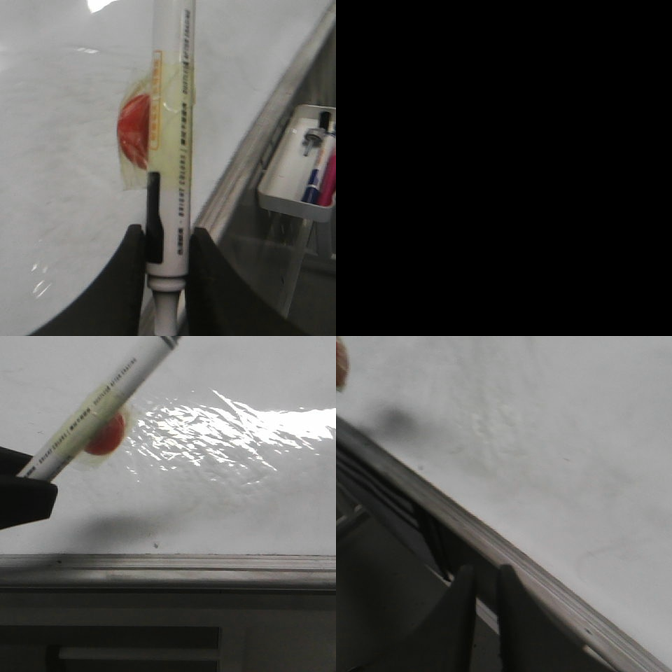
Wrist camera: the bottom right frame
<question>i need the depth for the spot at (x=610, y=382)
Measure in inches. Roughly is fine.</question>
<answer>8 inches</answer>
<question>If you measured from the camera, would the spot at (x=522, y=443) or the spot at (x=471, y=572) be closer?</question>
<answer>the spot at (x=471, y=572)</answer>
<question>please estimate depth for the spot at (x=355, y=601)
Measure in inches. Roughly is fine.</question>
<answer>45 inches</answer>
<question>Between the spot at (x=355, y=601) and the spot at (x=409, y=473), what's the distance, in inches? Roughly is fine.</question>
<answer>40 inches</answer>
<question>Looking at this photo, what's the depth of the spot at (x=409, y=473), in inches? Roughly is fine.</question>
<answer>11 inches</answer>
